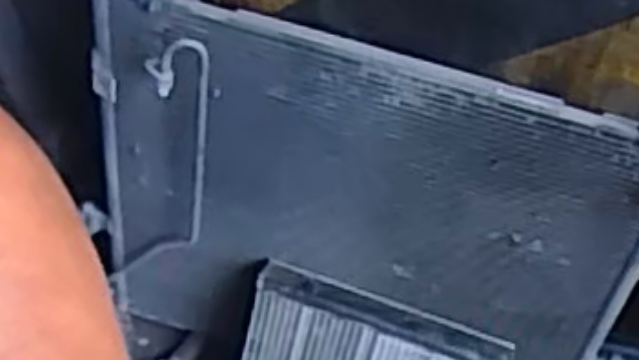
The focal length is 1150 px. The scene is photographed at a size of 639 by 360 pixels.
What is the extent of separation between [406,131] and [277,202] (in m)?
0.187

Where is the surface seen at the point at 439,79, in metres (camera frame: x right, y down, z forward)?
(0.102, -0.086, 0.974)

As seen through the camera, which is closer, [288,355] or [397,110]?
[397,110]

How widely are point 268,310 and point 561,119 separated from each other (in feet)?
1.362

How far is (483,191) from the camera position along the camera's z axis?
106.4 centimetres

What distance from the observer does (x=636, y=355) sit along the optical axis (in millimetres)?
1385

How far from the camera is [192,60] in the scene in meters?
1.003

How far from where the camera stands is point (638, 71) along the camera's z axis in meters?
0.895

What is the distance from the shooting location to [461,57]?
38.32 inches

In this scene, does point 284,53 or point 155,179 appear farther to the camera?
point 155,179

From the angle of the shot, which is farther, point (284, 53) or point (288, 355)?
point (288, 355)

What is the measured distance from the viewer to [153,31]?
39.89 inches

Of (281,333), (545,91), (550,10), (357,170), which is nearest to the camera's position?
(550,10)

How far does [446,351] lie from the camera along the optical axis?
1192 mm

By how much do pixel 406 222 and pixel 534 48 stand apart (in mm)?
274

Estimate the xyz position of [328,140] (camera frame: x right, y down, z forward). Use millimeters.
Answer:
(9, -36, 1072)

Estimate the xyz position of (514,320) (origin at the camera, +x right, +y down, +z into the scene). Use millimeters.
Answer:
(202, 146, 1183)

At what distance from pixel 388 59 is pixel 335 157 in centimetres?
14.1

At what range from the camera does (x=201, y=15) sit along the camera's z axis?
39.21 inches

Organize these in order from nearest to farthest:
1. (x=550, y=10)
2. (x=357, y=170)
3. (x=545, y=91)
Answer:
(x=550, y=10) < (x=545, y=91) < (x=357, y=170)

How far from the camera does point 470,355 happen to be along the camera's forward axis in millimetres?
1201

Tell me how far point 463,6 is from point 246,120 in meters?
0.260

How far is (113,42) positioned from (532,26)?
380mm
